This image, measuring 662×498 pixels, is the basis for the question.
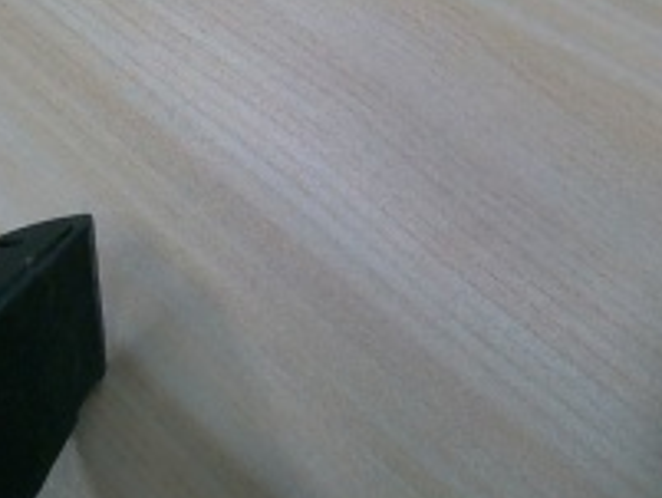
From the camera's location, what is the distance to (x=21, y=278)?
6.7cm

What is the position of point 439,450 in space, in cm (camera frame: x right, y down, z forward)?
(1.4, 2.6, 9.6)

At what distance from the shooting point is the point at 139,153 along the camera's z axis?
0.376ft

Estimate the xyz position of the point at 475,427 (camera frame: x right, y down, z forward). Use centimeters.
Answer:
(1.9, 2.3, 9.6)

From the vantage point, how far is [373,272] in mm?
105

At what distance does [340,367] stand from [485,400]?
0.02 metres

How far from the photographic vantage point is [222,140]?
0.378 ft

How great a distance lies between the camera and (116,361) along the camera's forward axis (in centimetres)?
10.2

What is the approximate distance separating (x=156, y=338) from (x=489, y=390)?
1.84 inches

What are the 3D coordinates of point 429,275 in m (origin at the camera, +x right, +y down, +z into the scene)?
(0.015, 0.004, 0.105)

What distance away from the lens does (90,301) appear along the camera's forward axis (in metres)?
0.08

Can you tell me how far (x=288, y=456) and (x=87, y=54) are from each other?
0.248ft

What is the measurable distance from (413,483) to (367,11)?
0.08 metres

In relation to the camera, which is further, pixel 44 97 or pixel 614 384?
pixel 44 97

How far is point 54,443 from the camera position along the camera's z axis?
0.248 feet

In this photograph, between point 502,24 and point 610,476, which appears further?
point 502,24

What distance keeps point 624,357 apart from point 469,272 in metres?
0.02

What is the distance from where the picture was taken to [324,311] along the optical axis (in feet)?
0.34

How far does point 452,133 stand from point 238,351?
0.05m

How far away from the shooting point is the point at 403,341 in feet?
0.33
